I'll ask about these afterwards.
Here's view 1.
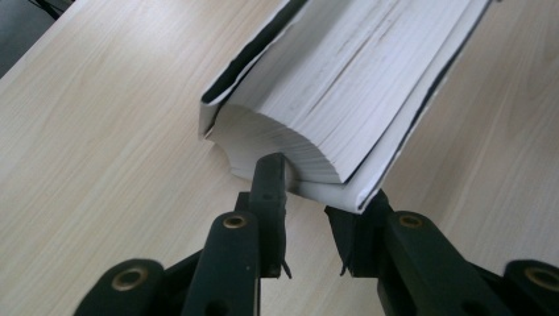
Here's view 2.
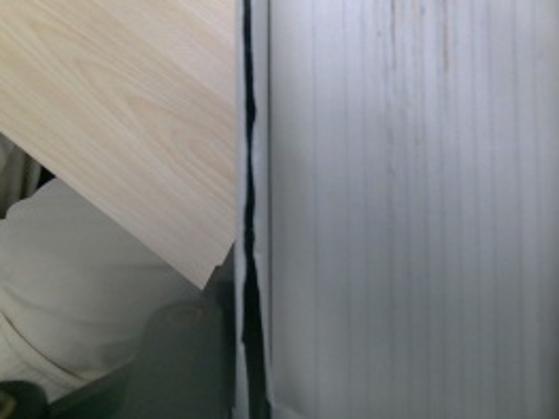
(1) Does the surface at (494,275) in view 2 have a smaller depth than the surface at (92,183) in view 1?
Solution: Yep
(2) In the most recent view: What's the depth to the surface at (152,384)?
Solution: ~63 millimeters
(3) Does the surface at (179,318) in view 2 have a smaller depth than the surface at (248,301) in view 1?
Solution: Nope
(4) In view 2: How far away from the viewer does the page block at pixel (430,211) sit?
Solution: ~63 millimeters
